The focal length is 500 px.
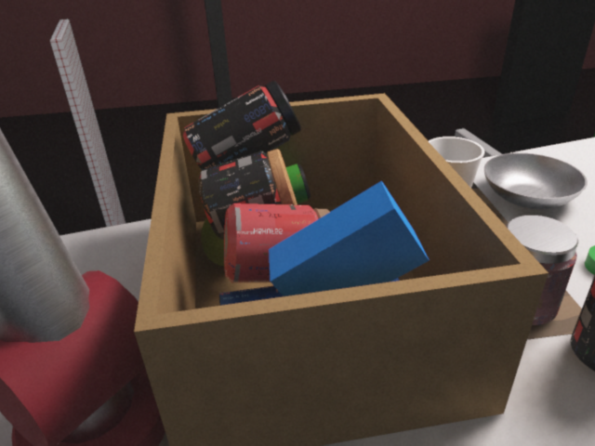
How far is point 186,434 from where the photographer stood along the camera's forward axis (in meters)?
0.41

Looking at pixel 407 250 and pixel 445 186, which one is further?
pixel 445 186

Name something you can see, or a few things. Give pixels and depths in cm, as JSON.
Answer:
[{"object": "bowl", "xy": [534, 179], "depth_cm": 80.6}]

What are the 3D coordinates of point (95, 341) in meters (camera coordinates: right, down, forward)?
(-0.155, 0.091, 0.383)

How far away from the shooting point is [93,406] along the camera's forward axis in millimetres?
389

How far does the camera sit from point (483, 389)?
0.44 metres

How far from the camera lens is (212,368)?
0.37 meters

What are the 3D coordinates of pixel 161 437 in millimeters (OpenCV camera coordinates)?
(-123, 193, 450)

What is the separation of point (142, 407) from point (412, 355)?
0.794ft

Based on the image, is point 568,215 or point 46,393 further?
point 568,215

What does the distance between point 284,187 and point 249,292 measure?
0.13 meters

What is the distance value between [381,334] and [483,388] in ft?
0.43

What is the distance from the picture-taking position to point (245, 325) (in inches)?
13.73

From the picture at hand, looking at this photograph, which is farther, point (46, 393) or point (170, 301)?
point (170, 301)

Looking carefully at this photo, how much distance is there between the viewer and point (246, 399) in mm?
393

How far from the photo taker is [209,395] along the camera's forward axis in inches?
15.08

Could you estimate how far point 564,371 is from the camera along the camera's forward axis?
0.50 m

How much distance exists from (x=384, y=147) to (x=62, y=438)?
0.50m
